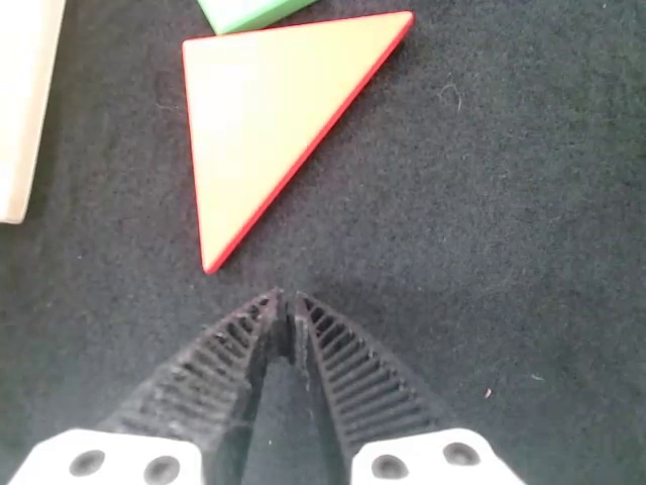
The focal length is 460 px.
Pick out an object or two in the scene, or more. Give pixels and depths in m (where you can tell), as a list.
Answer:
- red triangle (257,115): 0.133 m
- green square (247,11)

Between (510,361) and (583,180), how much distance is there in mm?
58

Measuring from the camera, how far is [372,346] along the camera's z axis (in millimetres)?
103

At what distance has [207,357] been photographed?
3.77 inches

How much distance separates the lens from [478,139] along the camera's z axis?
13.9cm

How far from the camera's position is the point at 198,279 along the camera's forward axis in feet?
0.458

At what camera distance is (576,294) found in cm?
13.7

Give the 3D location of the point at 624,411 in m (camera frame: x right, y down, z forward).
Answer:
(0.090, 0.052, 0.135)

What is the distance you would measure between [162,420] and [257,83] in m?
0.094

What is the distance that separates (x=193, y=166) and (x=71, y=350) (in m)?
0.067

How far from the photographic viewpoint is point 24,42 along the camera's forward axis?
141mm

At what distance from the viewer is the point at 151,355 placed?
0.456ft

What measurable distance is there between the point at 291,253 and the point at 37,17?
10.7 centimetres

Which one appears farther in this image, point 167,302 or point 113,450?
point 167,302

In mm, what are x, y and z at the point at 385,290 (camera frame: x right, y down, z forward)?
(20, 17, 138)

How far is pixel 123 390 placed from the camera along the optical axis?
0.457 ft

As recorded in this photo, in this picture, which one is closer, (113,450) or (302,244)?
(113,450)
